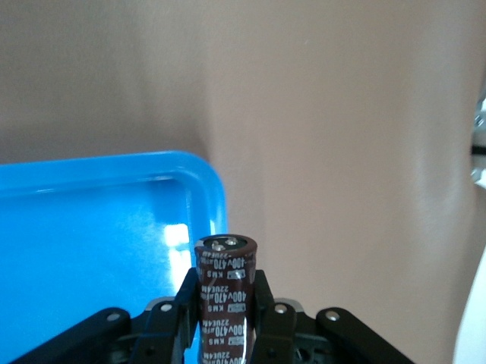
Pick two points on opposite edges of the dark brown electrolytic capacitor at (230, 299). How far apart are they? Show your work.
Actual size ~ 2.3 cm
Endpoints: (200, 299), (253, 299)
Apparent size = 253 - 200 = 53 px
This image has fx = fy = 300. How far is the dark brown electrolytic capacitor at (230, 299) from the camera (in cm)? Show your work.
Distance = focal length * actual size / apparent size = 300 * 2.3 / 53 = 13.0 cm
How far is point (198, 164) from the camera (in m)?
0.20
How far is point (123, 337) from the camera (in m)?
0.11
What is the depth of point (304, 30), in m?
0.24
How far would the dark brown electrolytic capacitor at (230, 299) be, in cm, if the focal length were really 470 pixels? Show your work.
Distance = focal length * actual size / apparent size = 470 * 2.3 / 53 = 20.4 cm
